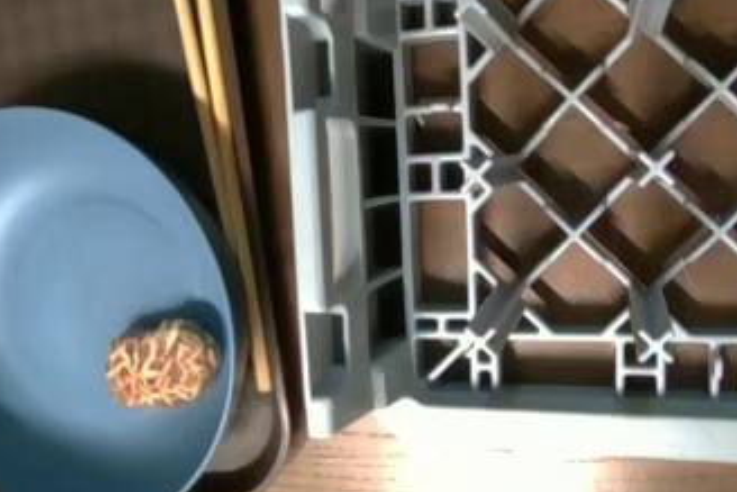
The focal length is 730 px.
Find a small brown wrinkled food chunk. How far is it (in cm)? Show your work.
Location: (162, 362)
Opposite edges: (152, 330), (177, 405)
Size in pixels = √((177 - 152)² + (405 - 330)²) = 79 px
Physical size ≈ 3.8 cm
Distance from the camera = focal length · physical size / size in pixels = 730 · 3.8 / 79 = 35.1 cm
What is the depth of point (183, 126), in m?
0.350
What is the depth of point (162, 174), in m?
0.304
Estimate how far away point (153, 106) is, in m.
0.353
